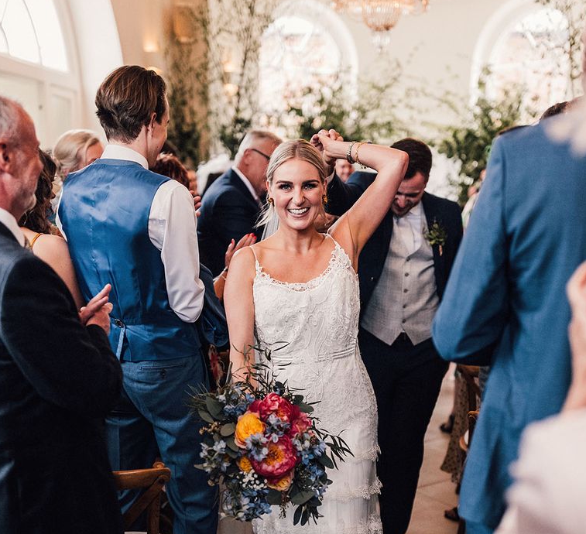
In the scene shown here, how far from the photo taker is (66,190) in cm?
265

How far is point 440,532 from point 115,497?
252 centimetres

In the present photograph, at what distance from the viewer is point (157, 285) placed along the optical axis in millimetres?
2580

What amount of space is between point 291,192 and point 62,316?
1.28m

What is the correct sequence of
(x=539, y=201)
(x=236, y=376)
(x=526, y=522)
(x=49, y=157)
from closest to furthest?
(x=526, y=522) < (x=539, y=201) < (x=236, y=376) < (x=49, y=157)

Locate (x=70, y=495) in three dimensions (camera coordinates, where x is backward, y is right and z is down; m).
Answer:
(-1.62, -0.49, 0.50)

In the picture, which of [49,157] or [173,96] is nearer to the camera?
[49,157]

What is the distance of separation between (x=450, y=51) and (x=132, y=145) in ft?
34.0

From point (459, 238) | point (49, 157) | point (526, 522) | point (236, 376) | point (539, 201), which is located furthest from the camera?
point (459, 238)

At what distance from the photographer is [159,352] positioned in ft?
8.54

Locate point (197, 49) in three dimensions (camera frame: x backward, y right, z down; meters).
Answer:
(-8.73, -1.14, -2.58)

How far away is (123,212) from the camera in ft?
8.24

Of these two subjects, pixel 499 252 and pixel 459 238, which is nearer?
pixel 499 252

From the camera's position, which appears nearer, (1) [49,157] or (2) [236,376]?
(2) [236,376]

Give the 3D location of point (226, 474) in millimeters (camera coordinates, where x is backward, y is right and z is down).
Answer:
(-1957, -177, 552)

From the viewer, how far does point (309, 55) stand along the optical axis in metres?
12.7

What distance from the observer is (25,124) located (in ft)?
5.31

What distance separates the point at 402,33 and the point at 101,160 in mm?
10507

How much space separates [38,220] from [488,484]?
1.76m

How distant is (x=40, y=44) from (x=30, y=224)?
13.0ft

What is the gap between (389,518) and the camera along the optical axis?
3.38 meters

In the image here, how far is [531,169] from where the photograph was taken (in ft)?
4.58

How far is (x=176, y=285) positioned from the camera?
257 cm
